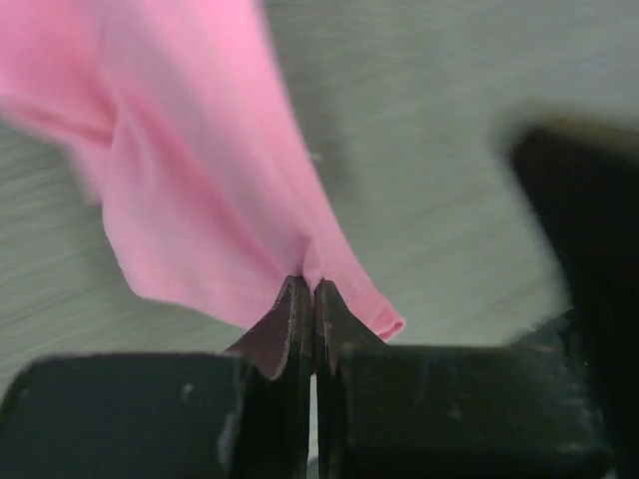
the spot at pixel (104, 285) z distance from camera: 205 millimeters.
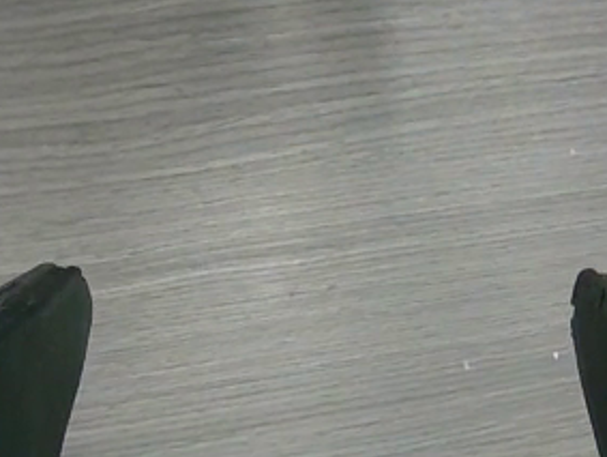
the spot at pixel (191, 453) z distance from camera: 301 millimeters.
